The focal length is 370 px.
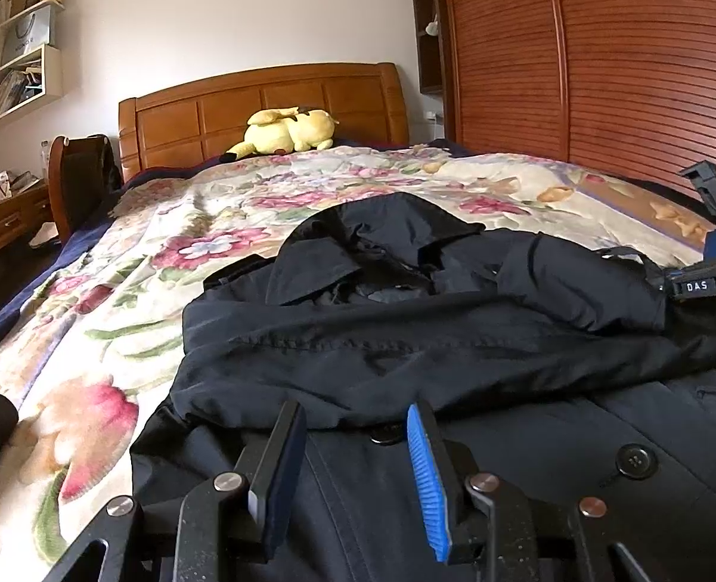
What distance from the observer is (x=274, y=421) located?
0.669ft

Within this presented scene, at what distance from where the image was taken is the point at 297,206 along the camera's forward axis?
2.633ft

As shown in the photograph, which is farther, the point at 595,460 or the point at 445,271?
the point at 445,271

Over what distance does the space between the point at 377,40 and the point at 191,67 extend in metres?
0.954

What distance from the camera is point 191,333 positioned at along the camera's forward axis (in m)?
0.288

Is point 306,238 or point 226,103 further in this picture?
point 226,103

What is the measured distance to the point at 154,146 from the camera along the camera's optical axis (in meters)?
1.423

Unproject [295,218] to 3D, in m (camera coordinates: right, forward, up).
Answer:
(-0.118, 0.695, 0.140)

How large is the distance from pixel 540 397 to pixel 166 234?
0.790m

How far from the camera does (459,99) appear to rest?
1451 mm

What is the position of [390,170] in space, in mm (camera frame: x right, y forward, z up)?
(106, 1175, 398)

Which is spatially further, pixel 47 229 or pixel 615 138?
pixel 47 229

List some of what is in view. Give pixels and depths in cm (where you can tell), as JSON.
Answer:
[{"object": "wooden headboard", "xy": [258, 102], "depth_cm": 152.9}, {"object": "brown slatted wardrobe", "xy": [634, 42]}, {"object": "large black coat", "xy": [426, 341], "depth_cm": 25.7}, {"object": "floral bedspread", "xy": [139, 257]}, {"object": "yellow plush toy", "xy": [290, 131], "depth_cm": 140.5}]

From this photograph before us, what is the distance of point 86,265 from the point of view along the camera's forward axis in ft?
2.074

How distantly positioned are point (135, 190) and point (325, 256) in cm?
122.2

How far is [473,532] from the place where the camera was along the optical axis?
6.1cm

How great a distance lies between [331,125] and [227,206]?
781mm

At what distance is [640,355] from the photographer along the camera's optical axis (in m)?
0.195
